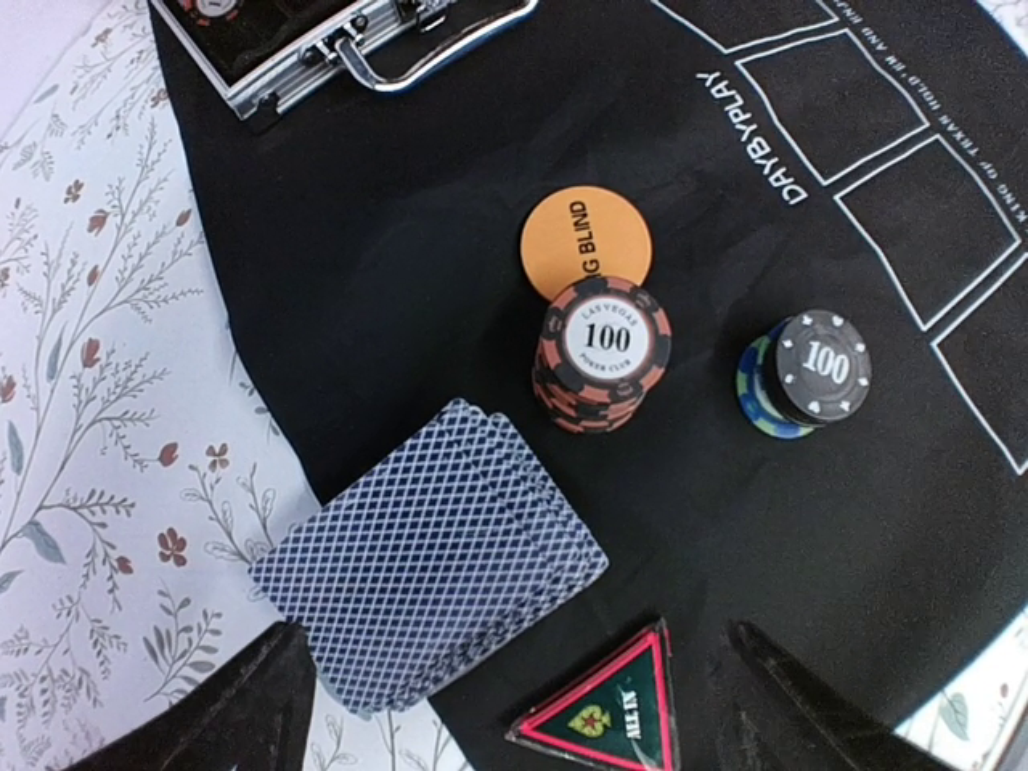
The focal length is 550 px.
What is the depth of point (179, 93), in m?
0.237
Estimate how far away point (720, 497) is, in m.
0.181
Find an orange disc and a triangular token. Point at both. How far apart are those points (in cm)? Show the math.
Orange disc: at (583, 232), depth ≈ 19.9 cm
Triangular token: at (612, 718), depth ≈ 16.4 cm
Gap in the image plane ≈ 17.4 cm
Depth gap = 19.9 − 16.4 = 3.5 cm
Distance = √(gap in the image plane² + depth gap²) = √(17.4² + 3.5²) = 17.7 cm
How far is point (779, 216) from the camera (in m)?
0.201
